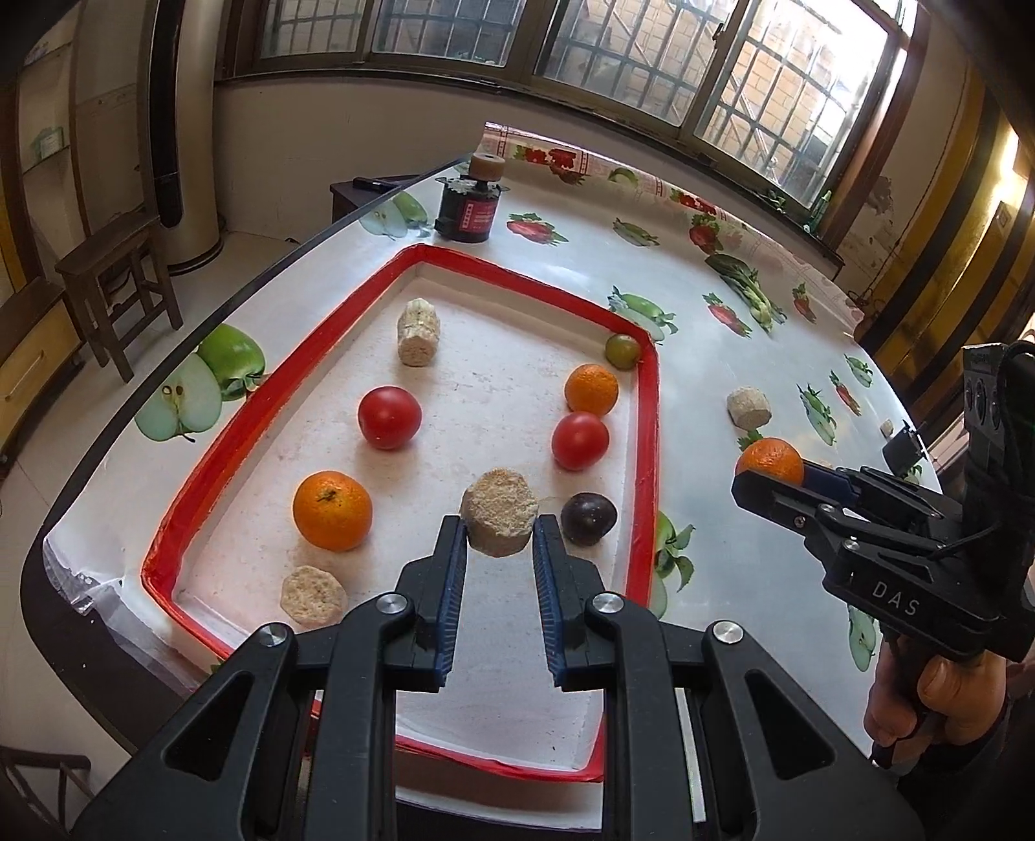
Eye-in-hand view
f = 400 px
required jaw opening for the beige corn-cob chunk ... 0.02 metres.
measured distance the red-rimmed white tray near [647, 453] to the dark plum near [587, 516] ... 0.06 metres.
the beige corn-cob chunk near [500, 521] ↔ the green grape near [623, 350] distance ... 0.21 metres.
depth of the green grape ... 0.29 metres.
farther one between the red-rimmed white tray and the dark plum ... The red-rimmed white tray.
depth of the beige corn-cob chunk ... 0.12 metres.
